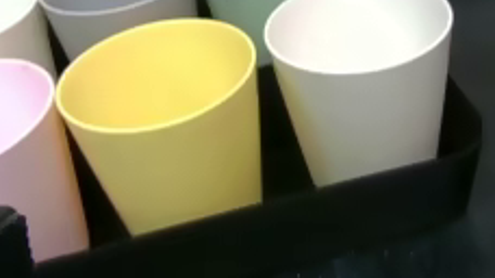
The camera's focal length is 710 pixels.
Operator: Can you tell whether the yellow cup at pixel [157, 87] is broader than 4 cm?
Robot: yes
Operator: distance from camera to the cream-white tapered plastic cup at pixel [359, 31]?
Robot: ~31 cm
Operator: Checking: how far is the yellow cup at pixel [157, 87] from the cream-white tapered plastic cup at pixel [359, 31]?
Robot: ~9 cm
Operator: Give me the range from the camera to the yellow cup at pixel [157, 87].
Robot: ~29 cm
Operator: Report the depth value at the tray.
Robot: ~27 cm
